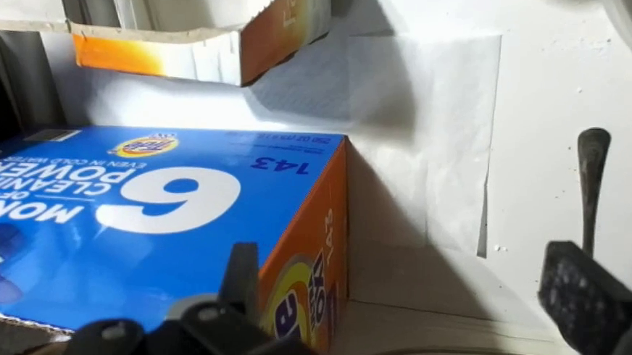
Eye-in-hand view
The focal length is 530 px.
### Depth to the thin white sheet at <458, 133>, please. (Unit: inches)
Around 14.9 in

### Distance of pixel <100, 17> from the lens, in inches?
Around 12.0 in

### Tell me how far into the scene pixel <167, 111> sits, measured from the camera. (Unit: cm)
Around 43.8 cm

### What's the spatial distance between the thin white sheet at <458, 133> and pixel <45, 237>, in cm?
Around 27.0 cm

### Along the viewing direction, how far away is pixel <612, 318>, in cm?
Around 12.7 cm

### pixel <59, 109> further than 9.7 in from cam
Yep

